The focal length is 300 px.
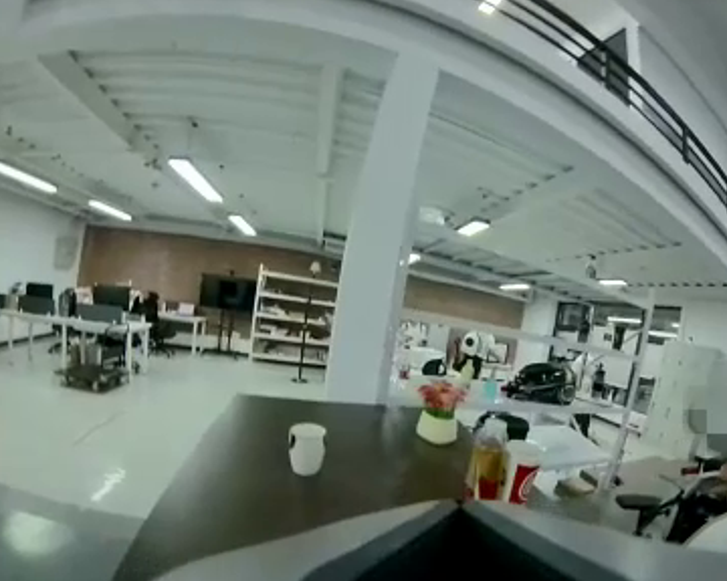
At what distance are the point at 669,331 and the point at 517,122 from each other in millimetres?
5290

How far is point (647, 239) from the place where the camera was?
257.8cm

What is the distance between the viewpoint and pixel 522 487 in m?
0.46

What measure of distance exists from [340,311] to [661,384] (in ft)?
17.30

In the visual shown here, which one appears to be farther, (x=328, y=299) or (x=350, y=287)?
(x=328, y=299)

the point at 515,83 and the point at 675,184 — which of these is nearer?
the point at 515,83

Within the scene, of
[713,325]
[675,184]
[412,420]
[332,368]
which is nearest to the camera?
[412,420]

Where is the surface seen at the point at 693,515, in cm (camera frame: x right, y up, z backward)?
(94.1, -63.8, -38.8)

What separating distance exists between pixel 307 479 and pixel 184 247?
239.98 inches

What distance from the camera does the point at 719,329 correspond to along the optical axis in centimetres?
270.7

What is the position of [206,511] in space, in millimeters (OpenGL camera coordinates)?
(-285, -341, -427)

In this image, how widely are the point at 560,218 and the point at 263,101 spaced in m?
3.09

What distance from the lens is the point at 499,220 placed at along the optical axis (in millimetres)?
3108

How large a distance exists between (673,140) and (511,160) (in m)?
1.72

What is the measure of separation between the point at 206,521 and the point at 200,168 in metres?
4.29

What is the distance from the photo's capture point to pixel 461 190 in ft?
10.29

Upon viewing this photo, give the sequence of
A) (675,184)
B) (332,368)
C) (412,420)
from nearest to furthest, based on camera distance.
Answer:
(412,420) → (332,368) → (675,184)

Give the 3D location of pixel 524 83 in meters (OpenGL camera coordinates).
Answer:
(0.764, 1.166, -1.402)

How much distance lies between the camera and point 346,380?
4.028ft

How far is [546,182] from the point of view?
236.2cm

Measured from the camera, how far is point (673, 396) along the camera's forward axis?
2.91 meters

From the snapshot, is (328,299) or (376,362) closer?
(376,362)

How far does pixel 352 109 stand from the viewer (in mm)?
2276
